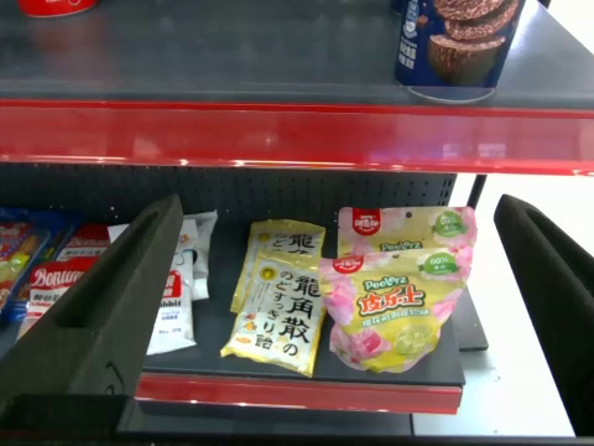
Input: Locate a pink-green pouch and estimate the distance from the camera (millimeters).
Output: (x=394, y=304), 501 millimetres
Input: Which is the more distant of the surface at (x=443, y=144) and the surface at (x=384, y=193)? Answer in a sentence.
Output: Depth comparison of the surface at (x=443, y=144) and the surface at (x=384, y=193): the farther is the surface at (x=384, y=193).
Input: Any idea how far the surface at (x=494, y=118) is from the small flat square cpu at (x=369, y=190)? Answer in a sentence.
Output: I'd need a view that shows the small flat square cpu, and this one doesn't.
Input: Give a pixel on a navy can, and its distance along the optical axis in millimeters.
Output: (x=454, y=42), 219 millimetres
Input: Tell me whether the surface at (x=521, y=133) is closer to the camera than the surface at (x=296, y=248).
Output: Yes.
